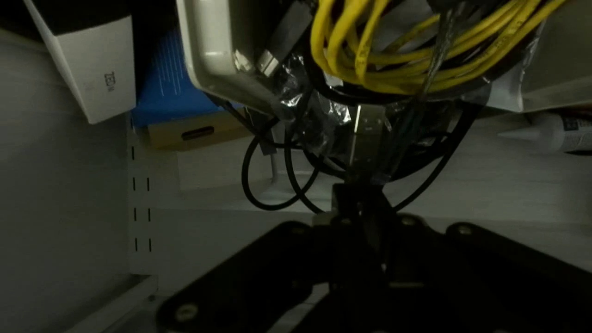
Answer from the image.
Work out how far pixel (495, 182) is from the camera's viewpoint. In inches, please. 15 inches
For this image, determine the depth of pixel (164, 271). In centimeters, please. 42 centimeters
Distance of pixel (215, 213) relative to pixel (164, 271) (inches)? 4 inches
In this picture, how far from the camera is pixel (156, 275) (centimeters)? 43 centimeters
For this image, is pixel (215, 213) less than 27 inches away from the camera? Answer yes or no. yes
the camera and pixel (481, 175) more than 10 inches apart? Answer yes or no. yes
